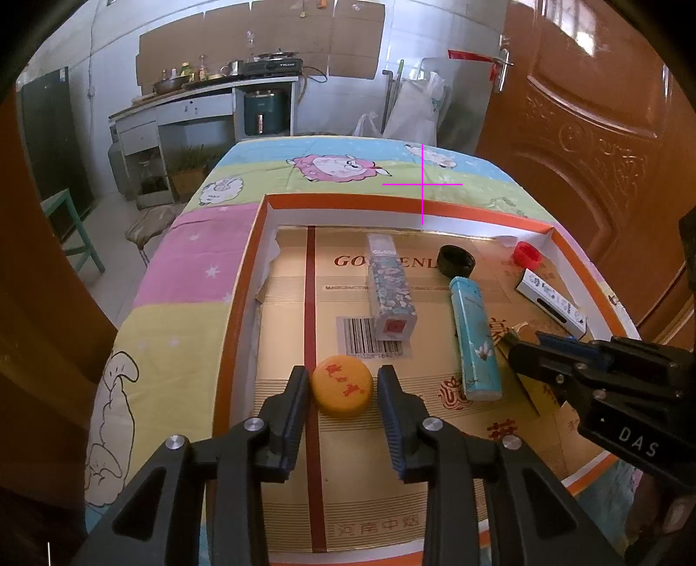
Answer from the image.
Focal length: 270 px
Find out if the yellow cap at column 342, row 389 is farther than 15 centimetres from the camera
no

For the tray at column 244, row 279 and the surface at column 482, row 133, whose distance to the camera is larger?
the surface at column 482, row 133

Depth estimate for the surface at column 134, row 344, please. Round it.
13 centimetres

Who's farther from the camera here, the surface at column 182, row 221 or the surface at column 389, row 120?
the surface at column 389, row 120

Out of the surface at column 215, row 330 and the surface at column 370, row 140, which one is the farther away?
the surface at column 370, row 140

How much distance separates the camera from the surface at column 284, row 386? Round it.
13 centimetres

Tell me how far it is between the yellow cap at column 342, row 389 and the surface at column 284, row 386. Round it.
3 centimetres

